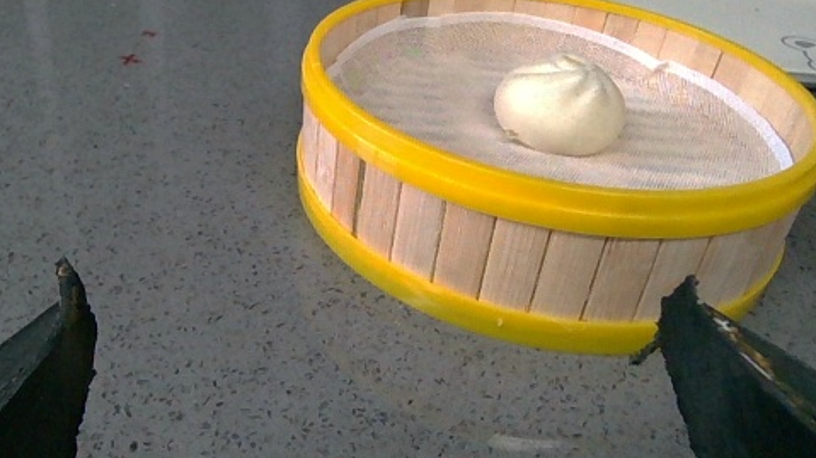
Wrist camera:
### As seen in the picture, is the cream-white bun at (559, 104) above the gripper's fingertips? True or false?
true

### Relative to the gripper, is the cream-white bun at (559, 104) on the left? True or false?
false

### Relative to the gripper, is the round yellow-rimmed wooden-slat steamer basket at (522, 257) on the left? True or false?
false

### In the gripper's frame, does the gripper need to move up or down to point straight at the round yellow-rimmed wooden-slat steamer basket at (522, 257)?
down

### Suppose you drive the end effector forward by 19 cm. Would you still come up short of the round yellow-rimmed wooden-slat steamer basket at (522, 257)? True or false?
false

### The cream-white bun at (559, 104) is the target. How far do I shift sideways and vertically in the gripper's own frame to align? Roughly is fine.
10 cm right; 5 cm down

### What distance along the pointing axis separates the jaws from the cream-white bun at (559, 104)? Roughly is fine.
around 19 cm

